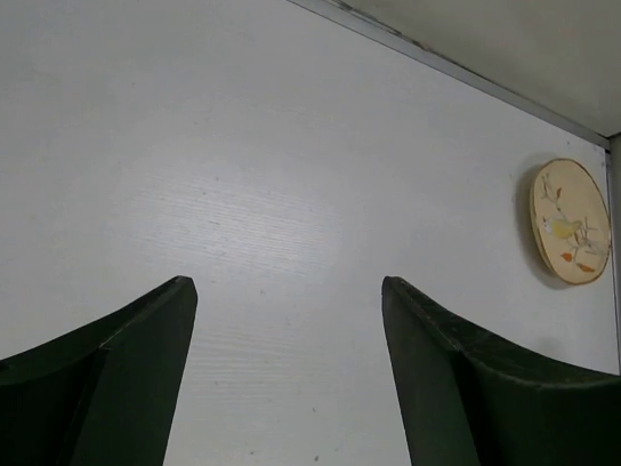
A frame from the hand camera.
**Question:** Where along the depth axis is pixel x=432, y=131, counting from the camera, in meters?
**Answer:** Looking through the camera, pixel x=432, y=131 is about 0.592 meters away.

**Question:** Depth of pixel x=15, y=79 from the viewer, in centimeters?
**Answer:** The distance from the camera to pixel x=15, y=79 is 35.8 centimeters.

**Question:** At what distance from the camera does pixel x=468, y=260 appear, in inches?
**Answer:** Seen from the camera, pixel x=468, y=260 lies at a depth of 23.2 inches.

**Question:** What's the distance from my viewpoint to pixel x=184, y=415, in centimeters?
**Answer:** The z-distance from the camera to pixel x=184, y=415 is 38.2 centimeters.

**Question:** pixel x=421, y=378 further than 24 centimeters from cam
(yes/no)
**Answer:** No.

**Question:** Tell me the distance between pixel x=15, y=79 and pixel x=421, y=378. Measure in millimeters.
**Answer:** From pixel x=15, y=79 to pixel x=421, y=378 it is 403 millimeters.

